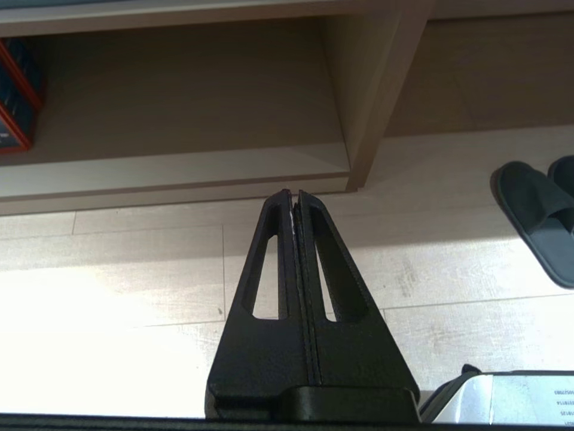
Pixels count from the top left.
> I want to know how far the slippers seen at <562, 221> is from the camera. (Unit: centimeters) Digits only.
79.7
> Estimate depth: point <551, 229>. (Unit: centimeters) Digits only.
79.2
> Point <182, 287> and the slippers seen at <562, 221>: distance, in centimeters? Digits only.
75.2
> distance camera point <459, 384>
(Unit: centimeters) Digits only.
43.6
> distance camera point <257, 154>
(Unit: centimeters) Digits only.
78.0
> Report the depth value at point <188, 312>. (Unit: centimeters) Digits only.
69.8
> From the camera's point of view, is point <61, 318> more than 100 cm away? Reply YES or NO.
NO
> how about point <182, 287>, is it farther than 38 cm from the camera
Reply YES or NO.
YES
